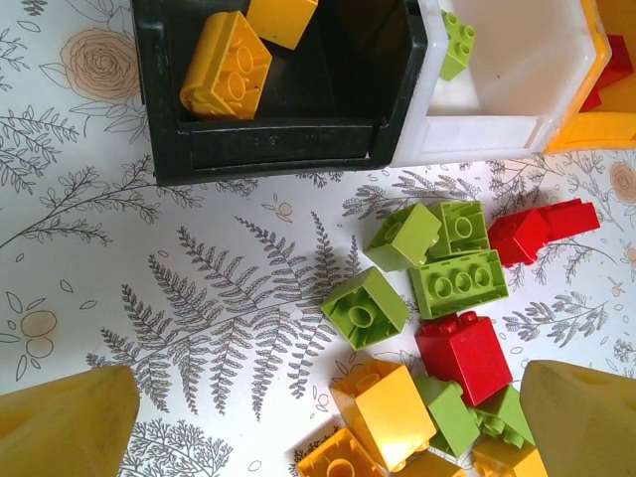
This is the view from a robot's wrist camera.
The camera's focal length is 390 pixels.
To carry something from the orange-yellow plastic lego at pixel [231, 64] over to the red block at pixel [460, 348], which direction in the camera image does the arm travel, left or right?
Right.
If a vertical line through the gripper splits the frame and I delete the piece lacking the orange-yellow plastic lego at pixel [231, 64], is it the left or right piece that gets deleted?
Right.
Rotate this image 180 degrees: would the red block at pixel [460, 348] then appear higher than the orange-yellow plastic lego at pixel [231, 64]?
Yes.
